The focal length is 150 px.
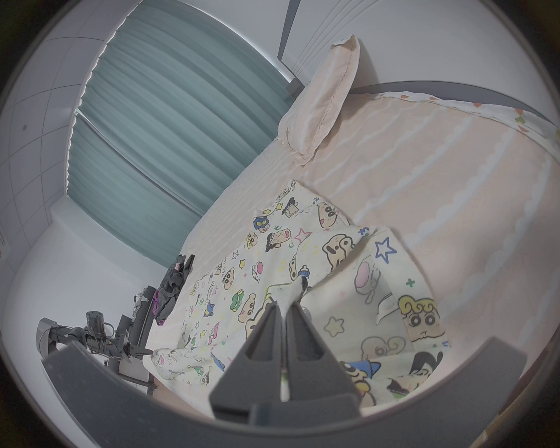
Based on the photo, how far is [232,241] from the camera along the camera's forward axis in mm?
472

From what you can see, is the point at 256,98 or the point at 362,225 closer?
the point at 362,225

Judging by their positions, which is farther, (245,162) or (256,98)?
(245,162)

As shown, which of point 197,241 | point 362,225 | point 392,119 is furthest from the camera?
point 197,241

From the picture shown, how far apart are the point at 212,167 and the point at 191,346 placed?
1605 millimetres

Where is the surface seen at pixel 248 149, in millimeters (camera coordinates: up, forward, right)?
(768, 1448, -324)

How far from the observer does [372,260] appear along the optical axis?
14.7 centimetres

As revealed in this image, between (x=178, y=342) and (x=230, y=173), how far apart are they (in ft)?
5.06

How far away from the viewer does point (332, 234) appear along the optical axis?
0.597 ft

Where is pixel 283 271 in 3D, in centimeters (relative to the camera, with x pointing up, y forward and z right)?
(-7.6, 23.7, 0.7)

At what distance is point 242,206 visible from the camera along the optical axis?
24.56 inches

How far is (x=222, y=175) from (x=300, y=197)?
151.1cm

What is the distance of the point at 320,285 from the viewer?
18.3cm

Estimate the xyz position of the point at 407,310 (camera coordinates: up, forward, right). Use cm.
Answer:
(-7.4, 9.5, 11.0)

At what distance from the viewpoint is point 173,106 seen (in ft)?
3.44

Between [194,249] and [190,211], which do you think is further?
[190,211]

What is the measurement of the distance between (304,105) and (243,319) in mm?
585

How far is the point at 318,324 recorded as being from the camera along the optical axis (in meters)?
0.15

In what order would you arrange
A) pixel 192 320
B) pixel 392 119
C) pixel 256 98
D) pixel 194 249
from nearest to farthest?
pixel 392 119
pixel 192 320
pixel 194 249
pixel 256 98

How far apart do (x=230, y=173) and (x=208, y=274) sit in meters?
1.35

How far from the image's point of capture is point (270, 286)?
0.695ft

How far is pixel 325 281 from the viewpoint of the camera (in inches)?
7.22

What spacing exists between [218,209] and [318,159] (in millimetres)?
857
